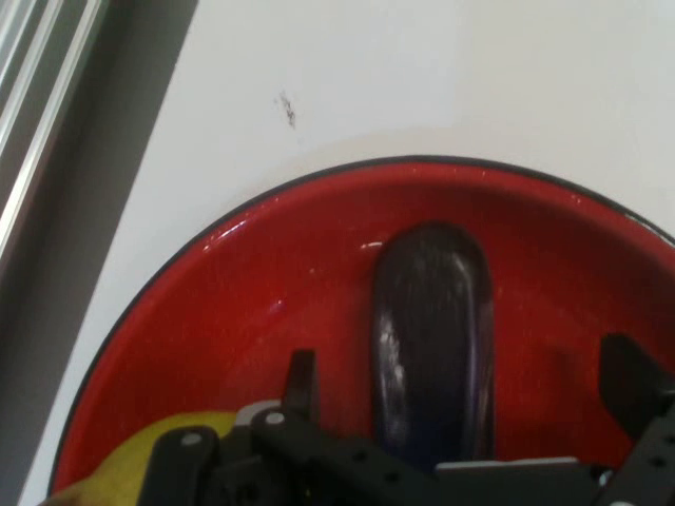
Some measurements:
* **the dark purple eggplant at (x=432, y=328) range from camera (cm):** 21.0
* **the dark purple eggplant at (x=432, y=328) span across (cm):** 3.9
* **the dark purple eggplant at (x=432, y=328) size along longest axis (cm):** 8.0
